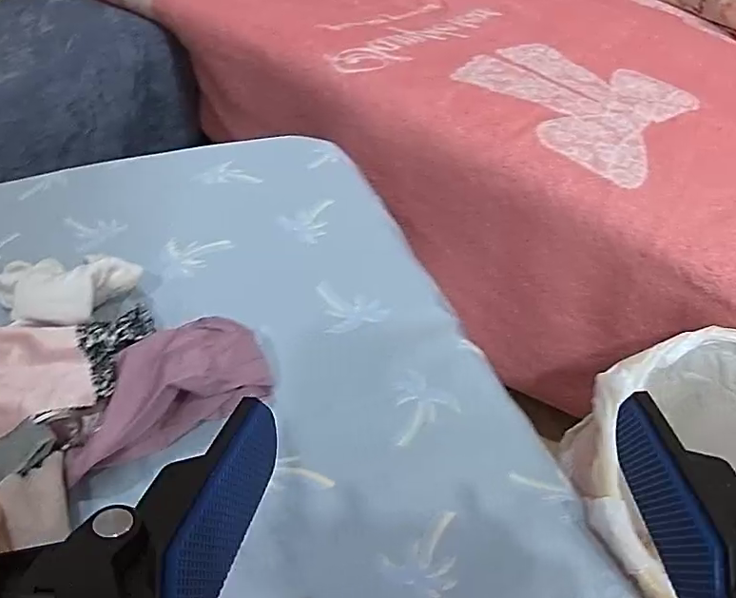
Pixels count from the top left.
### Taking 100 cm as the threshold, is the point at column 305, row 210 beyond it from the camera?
No.

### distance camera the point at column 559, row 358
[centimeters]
50.6 cm.

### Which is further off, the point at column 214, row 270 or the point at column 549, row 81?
The point at column 549, row 81.

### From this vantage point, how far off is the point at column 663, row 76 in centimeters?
60.9 cm.

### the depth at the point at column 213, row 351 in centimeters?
27.7 cm.

